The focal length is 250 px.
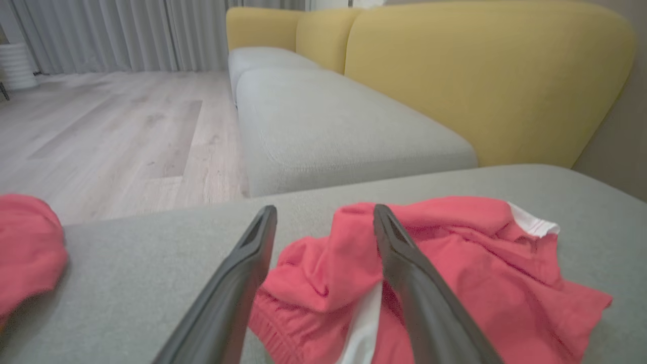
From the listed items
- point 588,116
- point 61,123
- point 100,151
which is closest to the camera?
point 588,116

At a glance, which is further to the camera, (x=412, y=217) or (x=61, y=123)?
(x=61, y=123)

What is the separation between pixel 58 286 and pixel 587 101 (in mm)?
957

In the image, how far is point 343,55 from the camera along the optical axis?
4.717ft

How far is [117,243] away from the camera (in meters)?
0.238

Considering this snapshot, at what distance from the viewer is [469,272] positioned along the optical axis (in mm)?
157

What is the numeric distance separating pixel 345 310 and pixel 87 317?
0.193m

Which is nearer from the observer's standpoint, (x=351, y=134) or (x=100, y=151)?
(x=351, y=134)

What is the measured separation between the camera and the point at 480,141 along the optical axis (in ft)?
2.171

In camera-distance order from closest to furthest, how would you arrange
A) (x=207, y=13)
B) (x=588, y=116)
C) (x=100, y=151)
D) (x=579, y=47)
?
(x=579, y=47) < (x=588, y=116) < (x=100, y=151) < (x=207, y=13)

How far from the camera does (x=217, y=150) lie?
4.053 ft

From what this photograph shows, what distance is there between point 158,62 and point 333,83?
9.606ft

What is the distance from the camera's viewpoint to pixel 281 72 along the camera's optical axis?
43.80 inches

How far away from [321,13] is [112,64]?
8.442 feet

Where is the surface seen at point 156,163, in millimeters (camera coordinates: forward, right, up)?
(1096, -756, 139)

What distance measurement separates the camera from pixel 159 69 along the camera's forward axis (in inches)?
112.43

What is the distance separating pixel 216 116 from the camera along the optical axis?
165.3cm

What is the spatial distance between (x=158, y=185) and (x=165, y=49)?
2.726 meters

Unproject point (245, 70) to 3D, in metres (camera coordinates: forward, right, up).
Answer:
(1.339, -0.431, 0.679)

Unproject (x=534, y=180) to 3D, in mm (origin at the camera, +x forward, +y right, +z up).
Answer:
(419, 364, 24)

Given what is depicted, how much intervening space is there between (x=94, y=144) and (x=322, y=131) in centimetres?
134.4

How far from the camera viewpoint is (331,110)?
2.185 feet
